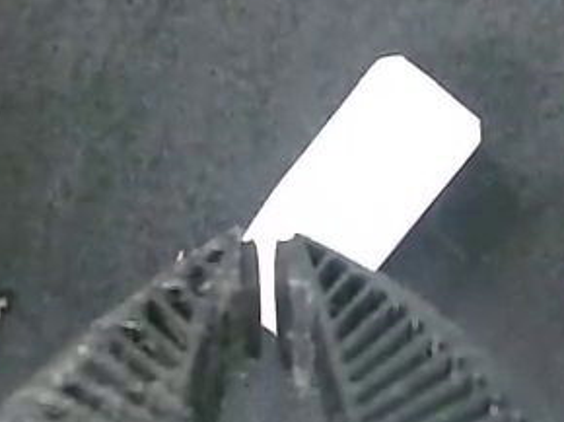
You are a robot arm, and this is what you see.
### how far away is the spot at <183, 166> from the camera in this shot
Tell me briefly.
Close to 6.8 inches.

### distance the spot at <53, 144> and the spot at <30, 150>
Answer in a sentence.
My estimate is 0.2 inches.

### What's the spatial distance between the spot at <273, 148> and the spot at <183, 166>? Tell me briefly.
Roughly 0.7 inches in a straight line.

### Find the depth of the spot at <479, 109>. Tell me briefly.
Roughly 6.6 inches.

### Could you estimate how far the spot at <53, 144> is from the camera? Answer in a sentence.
It's roughly 6.9 inches from the lens.

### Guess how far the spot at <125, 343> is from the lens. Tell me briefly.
About 4.2 inches.

